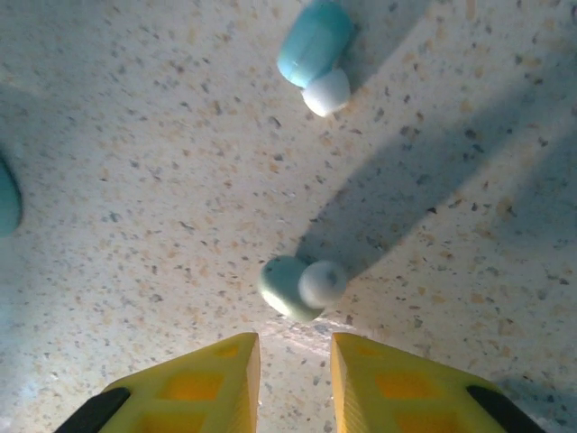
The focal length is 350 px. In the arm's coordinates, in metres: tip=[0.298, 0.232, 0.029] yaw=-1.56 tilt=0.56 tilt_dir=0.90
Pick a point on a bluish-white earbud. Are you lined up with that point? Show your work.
Bluish-white earbud: pixel (315, 54)
Spot straight below the gripper: (321, 324)
Offset right in the image ≈ 0.006 m
Offset up in the image ≈ 0.075 m
Image right, in the arm's axes = (cos(yaw), sin(yaw)) = (cos(-1.56), sin(-1.56)) = (0.011, -1.000)
Image up, in the arm's axes = (-sin(yaw), cos(yaw)) = (1.000, 0.011)
Move = offset right * image right + offset up * image up = 0.006 * (0.011, -1.000) + 0.075 * (1.000, 0.011) = (0.075, -0.005) m
Target = tip + move = (0.298, 0.232) + (0.075, -0.005) = (0.373, 0.227) m
Distance to move = sqrt(0.075^2 + (-0.005)^2) = 0.075 m
Lined up (within 0.02 m)? 0.075 >= 0.02, so no
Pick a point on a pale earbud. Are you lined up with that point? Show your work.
Pale earbud: pixel (302, 287)
Spot straight below the gripper: (321, 324)
Offset right in the image ≈ -0.001 m
Offset up in the image ≈ 0.015 m
Image right, in the arm's axes = (cos(yaw), sin(yaw)) = (cos(-1.56), sin(-1.56)) = (0.011, -1.000)
Image up, in the arm's axes = (-sin(yaw), cos(yaw)) = (1.000, 0.011)
Move = offset right * image right + offset up * image up = -0.001 * (0.011, -1.000) + 0.015 * (1.000, 0.011) = (0.015, 0.001) m
Target = tip + move = (0.298, 0.232) + (0.015, 0.001) = (0.313, 0.233) m
Distance to move = sqrt(0.015^2 + 0.001^2) = 0.015 m
Lined up (within 0.02 m)? 0.015 < 0.02, so yes
